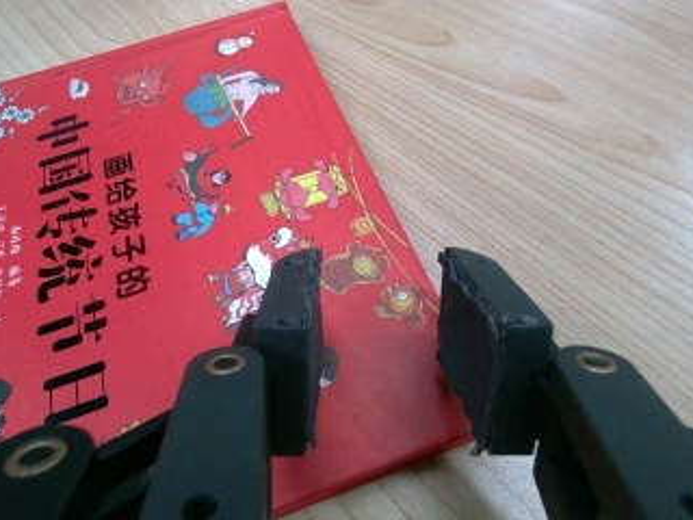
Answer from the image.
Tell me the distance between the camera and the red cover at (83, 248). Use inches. 5.3 inches.
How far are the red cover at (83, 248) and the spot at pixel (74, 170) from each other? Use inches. 1.3 inches.
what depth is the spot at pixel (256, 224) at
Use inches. 5.2 inches.
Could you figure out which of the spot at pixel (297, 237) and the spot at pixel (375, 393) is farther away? The spot at pixel (297, 237).
